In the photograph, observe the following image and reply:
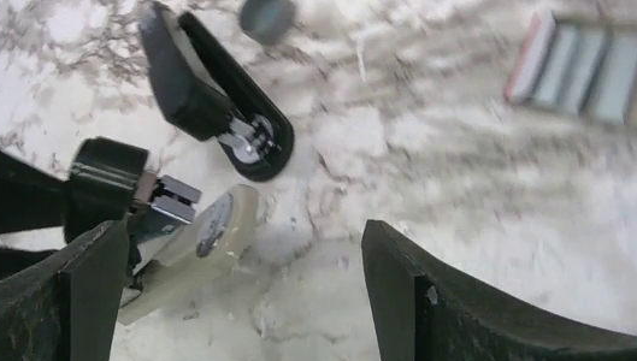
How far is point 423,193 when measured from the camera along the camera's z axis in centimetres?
24.6

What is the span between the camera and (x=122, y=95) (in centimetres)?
39.8

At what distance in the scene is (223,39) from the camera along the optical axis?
34.7cm

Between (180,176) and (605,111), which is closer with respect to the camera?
(605,111)

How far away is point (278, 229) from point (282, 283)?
2.9 centimetres

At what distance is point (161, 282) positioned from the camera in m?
0.24

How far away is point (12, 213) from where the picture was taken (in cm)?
22.8

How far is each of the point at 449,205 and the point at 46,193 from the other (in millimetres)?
179

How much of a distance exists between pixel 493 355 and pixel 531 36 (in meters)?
0.19

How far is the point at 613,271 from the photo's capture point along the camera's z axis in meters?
0.20

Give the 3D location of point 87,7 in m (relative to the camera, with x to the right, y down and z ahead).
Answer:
(-0.216, -0.161, 0.464)

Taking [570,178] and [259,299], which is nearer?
[570,178]

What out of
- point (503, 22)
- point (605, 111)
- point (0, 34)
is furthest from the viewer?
point (0, 34)

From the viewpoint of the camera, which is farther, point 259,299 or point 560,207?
point 259,299

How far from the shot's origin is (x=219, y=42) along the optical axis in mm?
344

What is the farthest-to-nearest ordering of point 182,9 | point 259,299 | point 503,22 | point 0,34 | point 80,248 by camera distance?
point 0,34 → point 182,9 → point 259,299 → point 503,22 → point 80,248

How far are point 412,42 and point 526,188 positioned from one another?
93mm

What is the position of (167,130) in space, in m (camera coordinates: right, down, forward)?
(-0.106, -0.035, 0.356)

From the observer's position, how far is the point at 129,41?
16.16 inches

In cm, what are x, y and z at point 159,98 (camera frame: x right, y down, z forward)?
(-8.2, -4.2, 26.1)

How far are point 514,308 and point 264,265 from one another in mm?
208

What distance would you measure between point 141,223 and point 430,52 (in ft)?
0.52

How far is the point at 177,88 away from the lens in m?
0.25
